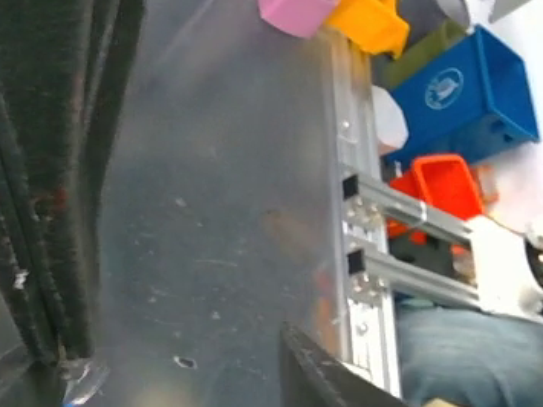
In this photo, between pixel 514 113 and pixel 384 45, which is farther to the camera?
pixel 514 113

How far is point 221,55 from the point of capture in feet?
2.54

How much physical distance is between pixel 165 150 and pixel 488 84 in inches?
73.48

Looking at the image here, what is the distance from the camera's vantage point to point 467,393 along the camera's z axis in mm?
905

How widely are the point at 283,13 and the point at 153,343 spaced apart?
1.679ft

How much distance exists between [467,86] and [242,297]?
1892 millimetres

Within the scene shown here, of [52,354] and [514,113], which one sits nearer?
[52,354]

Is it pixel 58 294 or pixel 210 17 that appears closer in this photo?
pixel 58 294

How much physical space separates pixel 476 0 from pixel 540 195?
0.97m

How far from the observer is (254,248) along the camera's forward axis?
69.4 centimetres

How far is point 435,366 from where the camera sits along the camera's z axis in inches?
34.35

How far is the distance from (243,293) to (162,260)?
10.7cm

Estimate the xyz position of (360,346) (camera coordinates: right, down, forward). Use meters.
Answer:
(0.110, 0.180, 0.756)

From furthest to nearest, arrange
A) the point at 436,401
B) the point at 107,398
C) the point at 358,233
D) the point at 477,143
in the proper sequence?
the point at 477,143, the point at 436,401, the point at 358,233, the point at 107,398

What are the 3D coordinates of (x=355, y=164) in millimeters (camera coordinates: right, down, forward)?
(117, -54, 885)

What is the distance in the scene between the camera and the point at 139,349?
1.786 ft

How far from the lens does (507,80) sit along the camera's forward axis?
2481mm

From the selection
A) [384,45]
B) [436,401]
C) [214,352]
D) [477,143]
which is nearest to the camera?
[214,352]

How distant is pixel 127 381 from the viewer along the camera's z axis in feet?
1.72

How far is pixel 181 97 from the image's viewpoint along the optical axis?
0.70 metres

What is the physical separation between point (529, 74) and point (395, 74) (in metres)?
0.52

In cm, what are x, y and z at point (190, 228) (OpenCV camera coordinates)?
(-8.8, 2.7, 63.9)

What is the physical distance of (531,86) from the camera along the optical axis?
2521 mm
